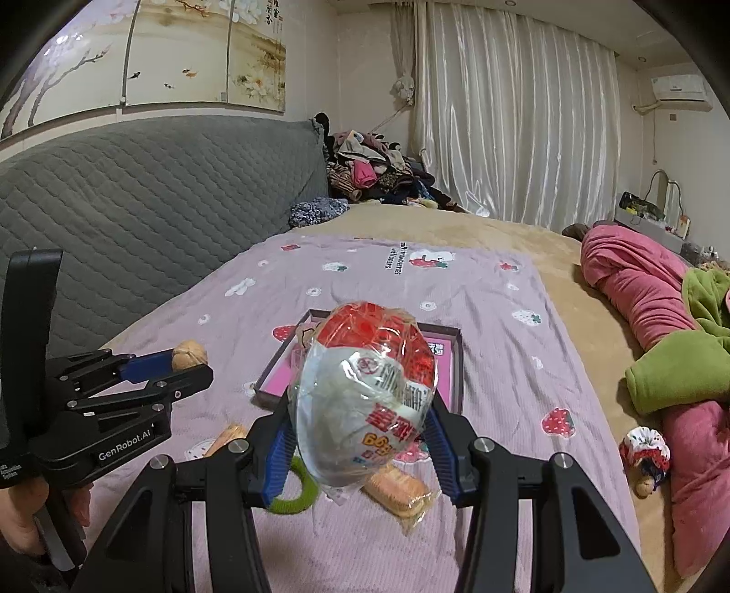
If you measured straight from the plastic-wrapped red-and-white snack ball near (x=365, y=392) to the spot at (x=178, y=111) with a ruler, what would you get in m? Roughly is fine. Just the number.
1.32

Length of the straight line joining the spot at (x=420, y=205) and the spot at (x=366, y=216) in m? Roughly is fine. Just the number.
0.63

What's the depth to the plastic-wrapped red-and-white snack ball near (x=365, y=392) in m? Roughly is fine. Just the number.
0.08

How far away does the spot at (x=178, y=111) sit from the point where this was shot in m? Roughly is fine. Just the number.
0.72

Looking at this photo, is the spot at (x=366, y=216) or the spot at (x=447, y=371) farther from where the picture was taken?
spot at (x=366, y=216)

